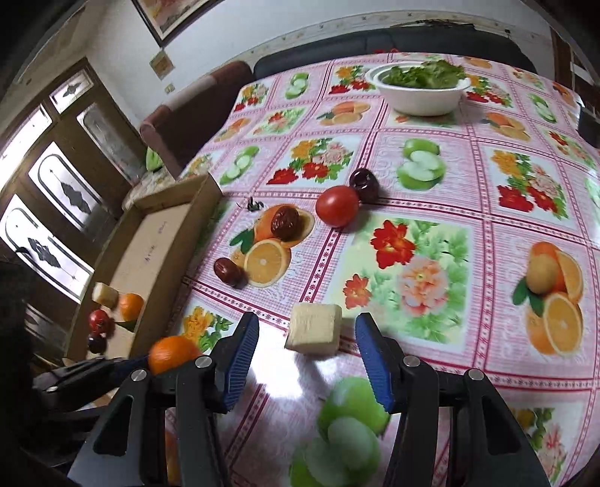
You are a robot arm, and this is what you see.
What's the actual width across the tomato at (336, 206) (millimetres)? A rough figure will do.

34

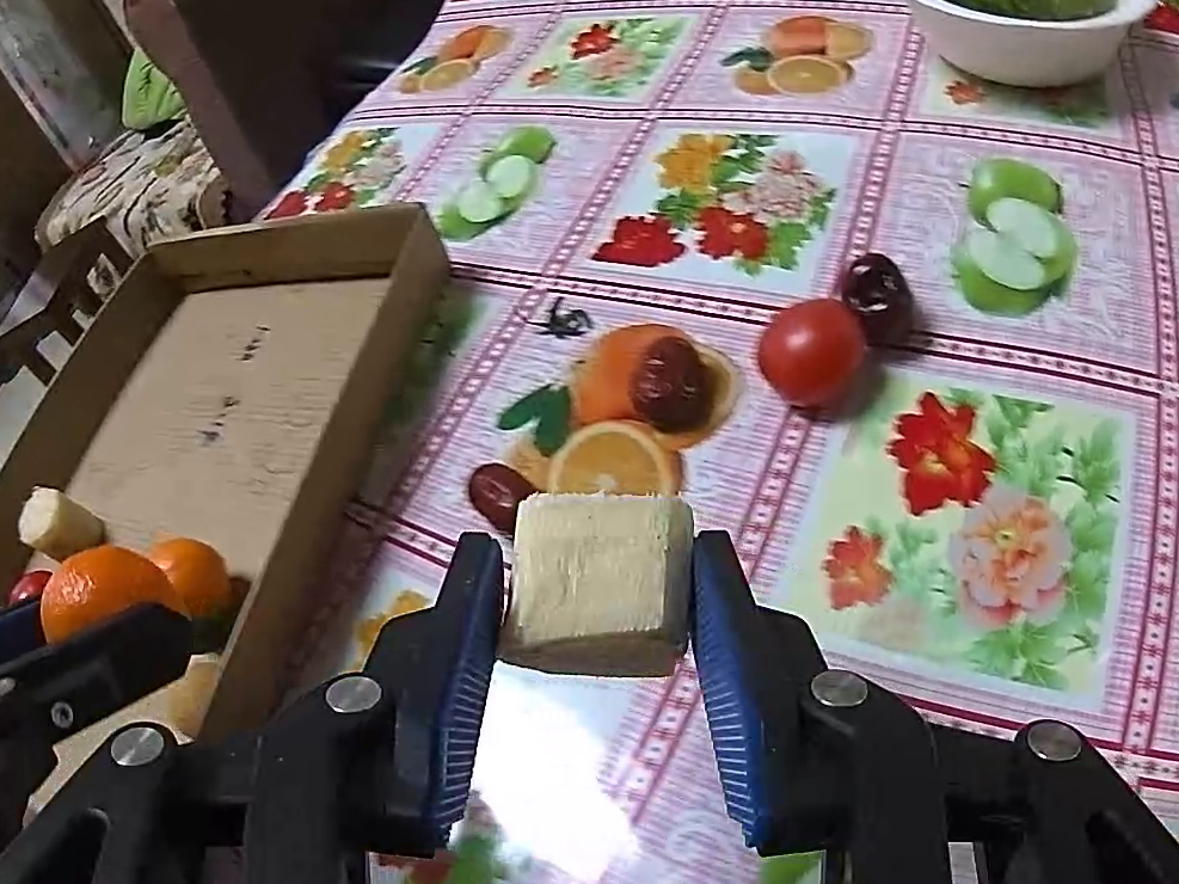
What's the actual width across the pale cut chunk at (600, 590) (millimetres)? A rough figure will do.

27

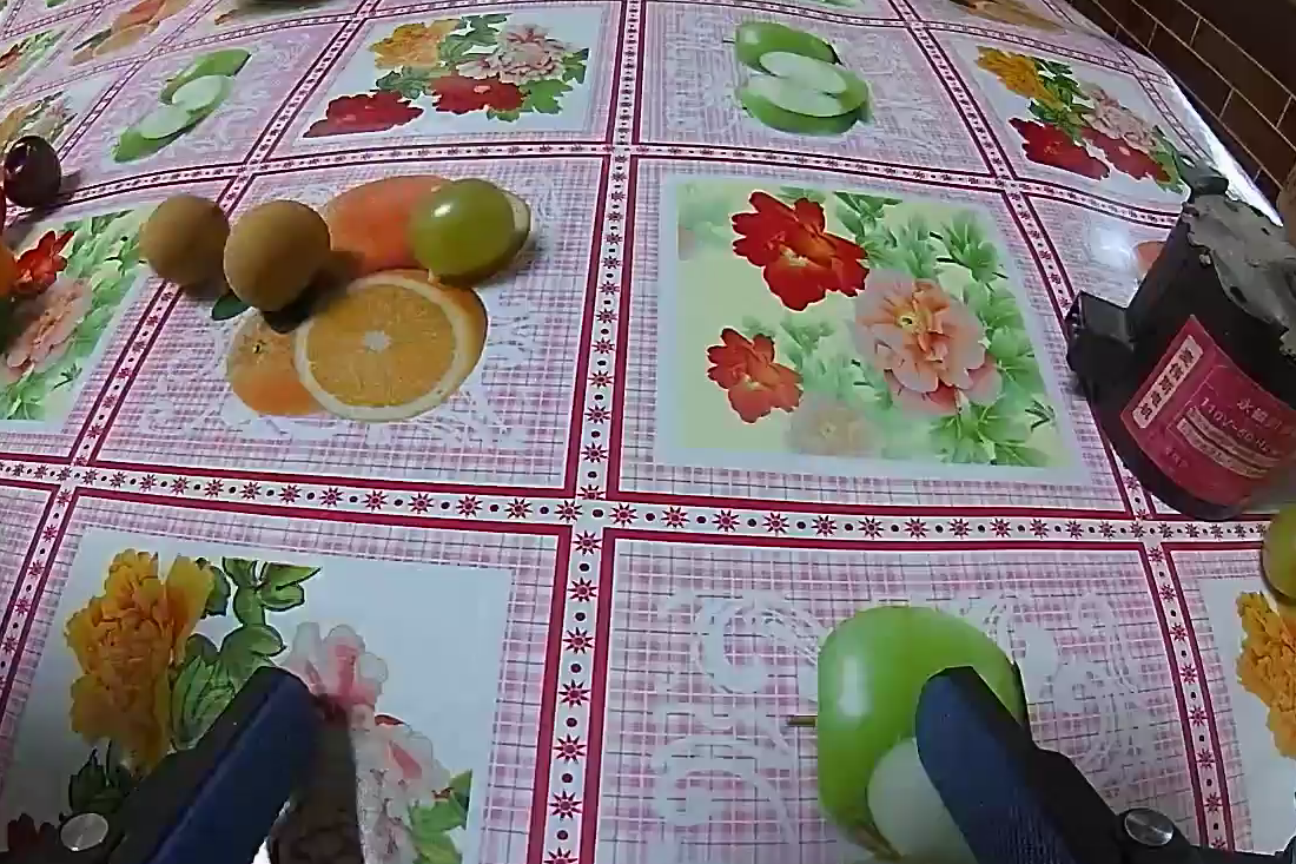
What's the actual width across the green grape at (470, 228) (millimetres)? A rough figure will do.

29

